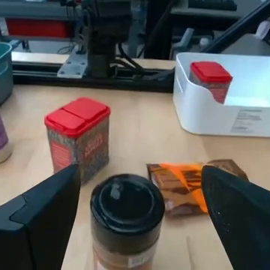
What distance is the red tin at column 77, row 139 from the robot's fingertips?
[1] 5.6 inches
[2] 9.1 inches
[1] 5.6 inches
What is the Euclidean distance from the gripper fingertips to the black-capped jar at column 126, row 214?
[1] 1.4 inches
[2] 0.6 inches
[1] 1.4 inches
